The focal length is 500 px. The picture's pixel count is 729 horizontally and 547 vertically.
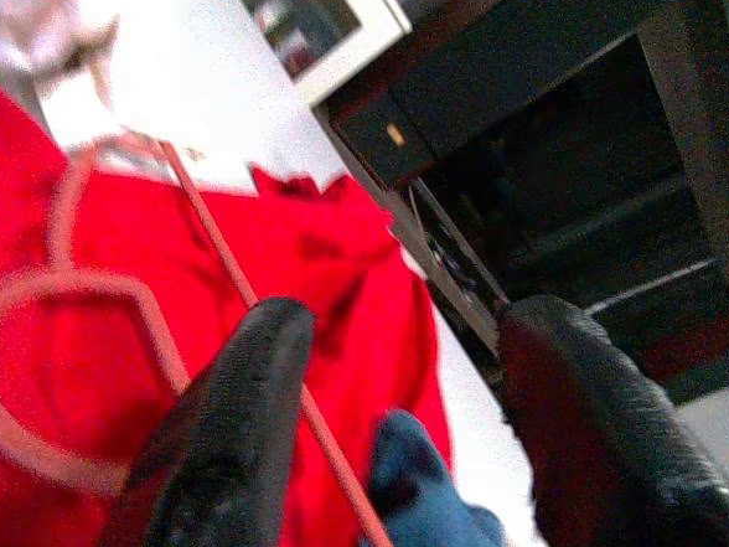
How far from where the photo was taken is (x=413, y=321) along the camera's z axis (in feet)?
1.46

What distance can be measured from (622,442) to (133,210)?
231mm

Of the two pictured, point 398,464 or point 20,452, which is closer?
point 20,452

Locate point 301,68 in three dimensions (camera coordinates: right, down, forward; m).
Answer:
(-0.140, -0.458, 1.109)

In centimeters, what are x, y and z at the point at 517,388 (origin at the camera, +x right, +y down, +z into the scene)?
(2.9, 2.1, 9.3)

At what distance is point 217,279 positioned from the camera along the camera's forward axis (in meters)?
0.25

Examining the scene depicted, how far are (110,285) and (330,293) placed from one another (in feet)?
0.54

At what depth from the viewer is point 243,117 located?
47.4 cm

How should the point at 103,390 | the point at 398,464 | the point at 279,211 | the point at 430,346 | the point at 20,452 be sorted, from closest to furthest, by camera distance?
the point at 20,452 → the point at 103,390 → the point at 398,464 → the point at 279,211 → the point at 430,346

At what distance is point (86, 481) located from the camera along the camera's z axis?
4.92 inches

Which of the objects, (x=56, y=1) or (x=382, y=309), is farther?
(x=382, y=309)

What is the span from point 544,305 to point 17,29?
21.7 centimetres

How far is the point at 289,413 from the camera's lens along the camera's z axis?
0.256 ft

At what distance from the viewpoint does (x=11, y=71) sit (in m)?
0.21

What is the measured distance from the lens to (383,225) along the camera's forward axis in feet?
1.43

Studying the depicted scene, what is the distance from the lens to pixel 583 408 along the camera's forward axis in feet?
0.23

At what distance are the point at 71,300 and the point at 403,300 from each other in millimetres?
300

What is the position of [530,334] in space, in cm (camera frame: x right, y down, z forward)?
(2.9, 1.1, 8.8)

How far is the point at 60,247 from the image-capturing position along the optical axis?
179 mm

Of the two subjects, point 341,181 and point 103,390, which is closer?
point 103,390

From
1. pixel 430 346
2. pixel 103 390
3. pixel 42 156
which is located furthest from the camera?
pixel 430 346

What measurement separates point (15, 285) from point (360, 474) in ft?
0.60

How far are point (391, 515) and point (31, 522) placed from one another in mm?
156
